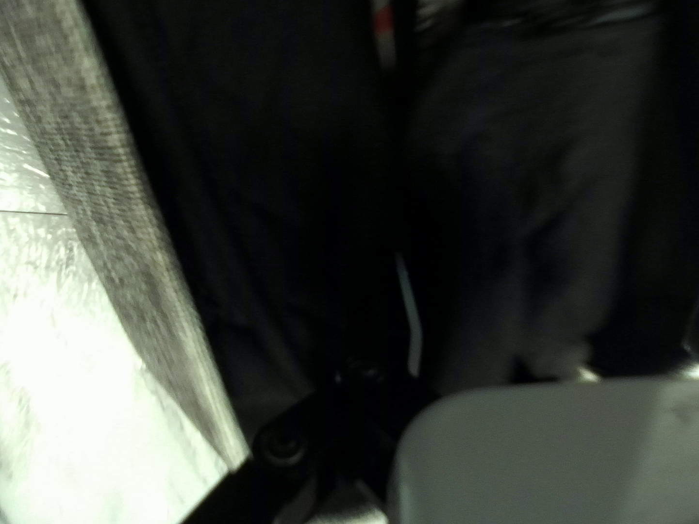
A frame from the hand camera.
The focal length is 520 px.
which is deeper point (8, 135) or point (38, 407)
Point (38, 407).
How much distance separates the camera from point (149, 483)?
Around 26.6 cm.
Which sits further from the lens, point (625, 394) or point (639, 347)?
Point (639, 347).
